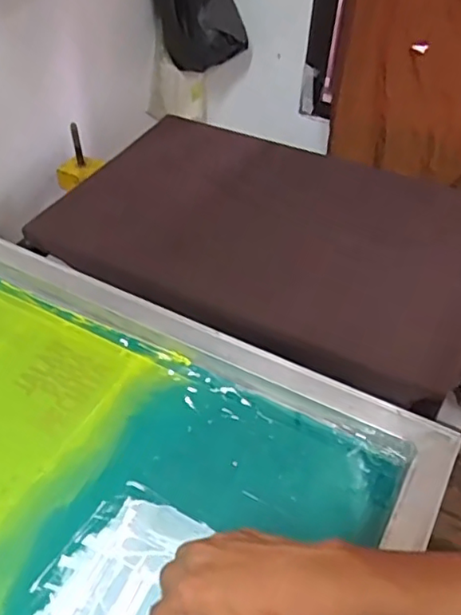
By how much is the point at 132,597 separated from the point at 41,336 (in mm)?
330

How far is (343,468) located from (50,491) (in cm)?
28.9

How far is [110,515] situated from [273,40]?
96.8 cm

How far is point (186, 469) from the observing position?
1.922 feet

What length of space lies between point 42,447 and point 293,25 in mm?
916

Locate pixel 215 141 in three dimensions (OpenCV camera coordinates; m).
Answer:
(-0.026, -0.280, 0.998)

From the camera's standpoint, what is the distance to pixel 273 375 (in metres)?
0.639

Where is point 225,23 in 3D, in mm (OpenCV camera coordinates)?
(-11, -538, 1121)

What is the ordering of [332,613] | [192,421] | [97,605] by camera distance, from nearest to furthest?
1. [332,613]
2. [97,605]
3. [192,421]

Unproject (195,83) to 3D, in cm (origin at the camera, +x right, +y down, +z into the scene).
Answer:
(-7.6, -47.4, 124.7)

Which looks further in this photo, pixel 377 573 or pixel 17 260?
pixel 17 260

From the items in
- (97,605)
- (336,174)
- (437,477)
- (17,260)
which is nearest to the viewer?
(97,605)

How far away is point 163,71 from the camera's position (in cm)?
123.9

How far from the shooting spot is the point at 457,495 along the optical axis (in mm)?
1492

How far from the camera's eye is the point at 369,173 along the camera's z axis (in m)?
0.920

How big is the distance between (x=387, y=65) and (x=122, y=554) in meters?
0.952

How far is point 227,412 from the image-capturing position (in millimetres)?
633

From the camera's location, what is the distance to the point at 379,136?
1222 millimetres

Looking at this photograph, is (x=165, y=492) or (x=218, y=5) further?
(x=218, y=5)

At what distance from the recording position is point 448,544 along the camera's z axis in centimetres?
140.0

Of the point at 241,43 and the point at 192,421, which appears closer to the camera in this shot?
the point at 192,421

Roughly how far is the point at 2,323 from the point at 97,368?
0.151 metres

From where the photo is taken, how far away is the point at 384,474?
1.930 ft
